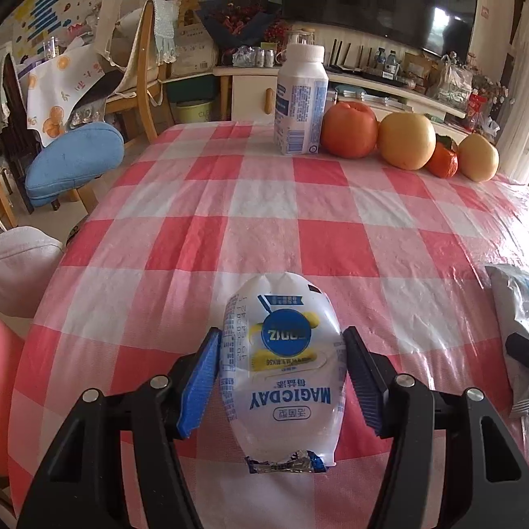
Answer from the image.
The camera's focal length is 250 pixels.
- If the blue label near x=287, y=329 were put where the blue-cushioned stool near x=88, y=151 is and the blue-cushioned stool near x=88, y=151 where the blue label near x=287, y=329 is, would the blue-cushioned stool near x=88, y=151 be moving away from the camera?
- No
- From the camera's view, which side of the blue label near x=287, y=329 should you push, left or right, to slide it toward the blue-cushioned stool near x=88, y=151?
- Right
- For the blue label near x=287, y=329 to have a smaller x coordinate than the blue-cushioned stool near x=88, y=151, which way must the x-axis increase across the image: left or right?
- Left
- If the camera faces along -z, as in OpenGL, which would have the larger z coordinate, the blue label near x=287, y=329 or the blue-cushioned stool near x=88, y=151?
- The blue label
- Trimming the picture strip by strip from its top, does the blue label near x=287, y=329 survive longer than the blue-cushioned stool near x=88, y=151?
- Yes
